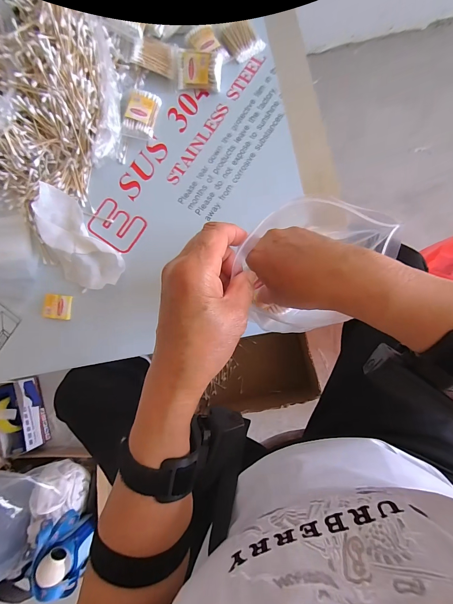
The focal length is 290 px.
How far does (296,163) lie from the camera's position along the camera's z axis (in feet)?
1.580

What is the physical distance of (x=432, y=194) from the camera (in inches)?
36.35

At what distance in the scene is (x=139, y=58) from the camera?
0.482 m

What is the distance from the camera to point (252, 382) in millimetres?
882

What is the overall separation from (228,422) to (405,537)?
0.135 m

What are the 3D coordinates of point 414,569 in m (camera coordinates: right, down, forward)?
(0.094, 0.134, 0.145)

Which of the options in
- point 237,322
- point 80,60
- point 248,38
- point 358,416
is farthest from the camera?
point 248,38

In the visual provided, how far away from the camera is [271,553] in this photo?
6.74 inches

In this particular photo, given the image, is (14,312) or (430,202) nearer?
(14,312)

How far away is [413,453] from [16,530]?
0.950 meters

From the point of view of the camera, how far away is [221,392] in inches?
34.60

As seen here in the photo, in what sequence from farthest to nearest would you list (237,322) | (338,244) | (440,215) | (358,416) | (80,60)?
(440,215), (80,60), (358,416), (338,244), (237,322)

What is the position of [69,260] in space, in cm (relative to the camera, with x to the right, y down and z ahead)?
(-26.2, -6.8, 48.0)

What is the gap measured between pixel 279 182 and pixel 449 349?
15.11 inches

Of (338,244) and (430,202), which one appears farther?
(430,202)

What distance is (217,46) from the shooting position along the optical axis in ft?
1.627

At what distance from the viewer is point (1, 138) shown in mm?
455

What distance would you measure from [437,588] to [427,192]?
3.518 ft

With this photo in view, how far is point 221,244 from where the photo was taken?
0.671ft

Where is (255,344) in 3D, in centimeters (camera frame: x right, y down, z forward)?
(9.0, 13.2, 88.6)

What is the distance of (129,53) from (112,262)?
34.7cm

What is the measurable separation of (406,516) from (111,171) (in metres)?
0.575

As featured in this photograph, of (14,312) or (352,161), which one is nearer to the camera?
(14,312)
